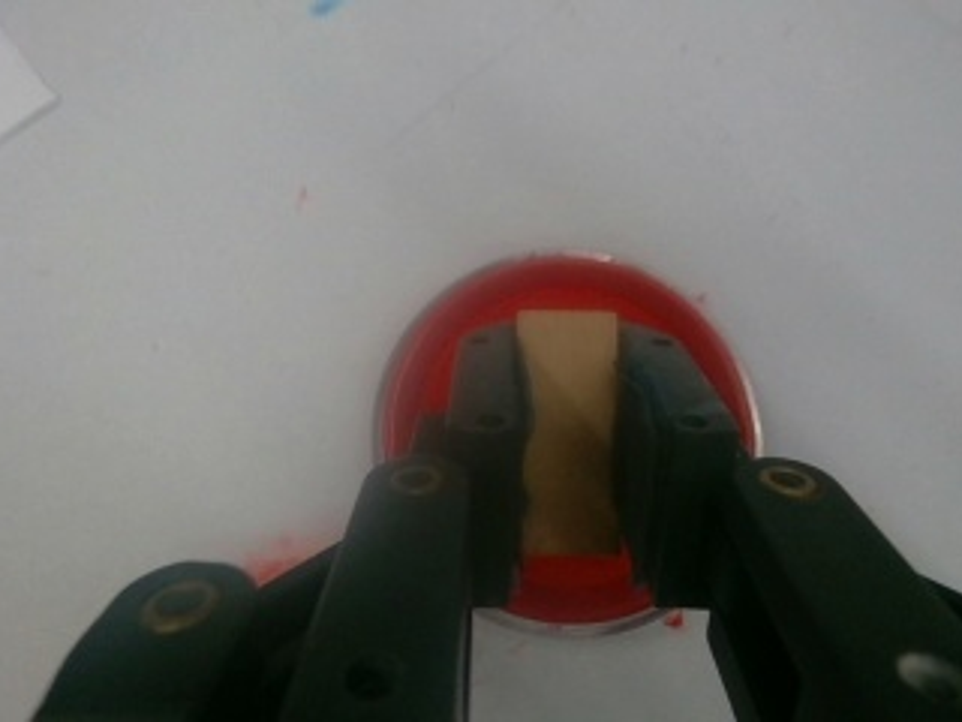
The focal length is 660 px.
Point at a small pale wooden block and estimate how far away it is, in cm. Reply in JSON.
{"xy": [566, 338], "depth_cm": 9.7}
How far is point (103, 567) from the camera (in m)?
0.139
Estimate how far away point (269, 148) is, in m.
0.167
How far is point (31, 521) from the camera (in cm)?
14.2
